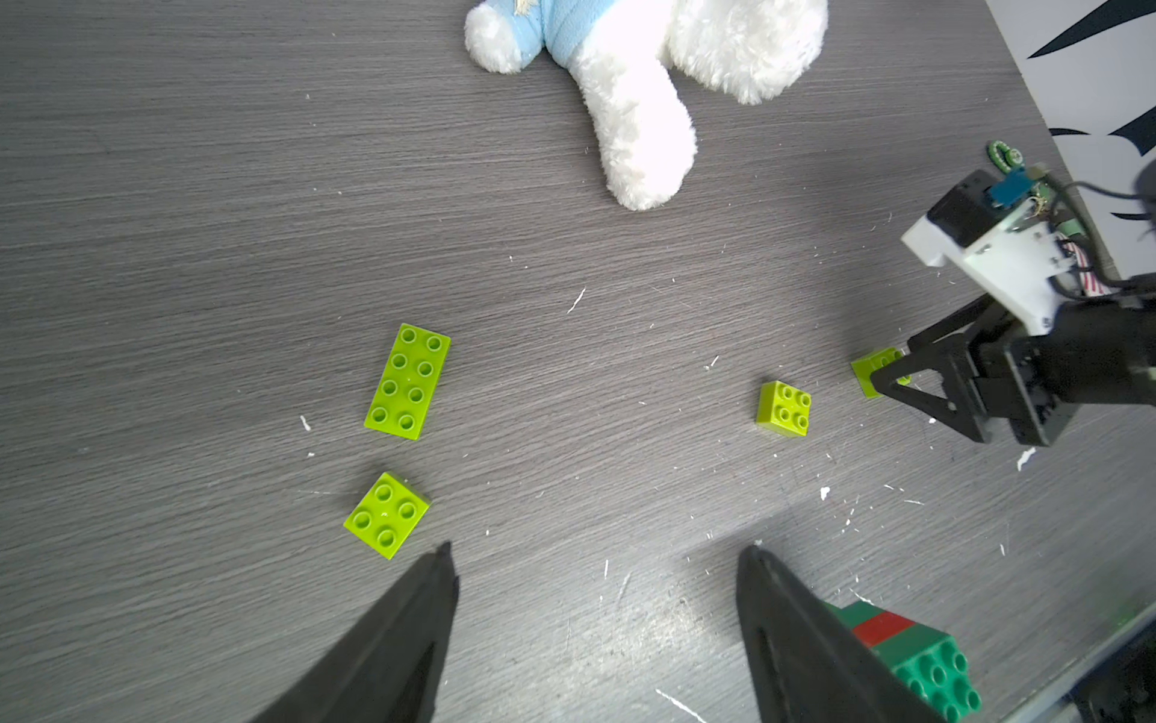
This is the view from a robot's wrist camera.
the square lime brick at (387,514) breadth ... 3.1 cm
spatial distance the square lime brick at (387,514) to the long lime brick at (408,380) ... 7.3 cm
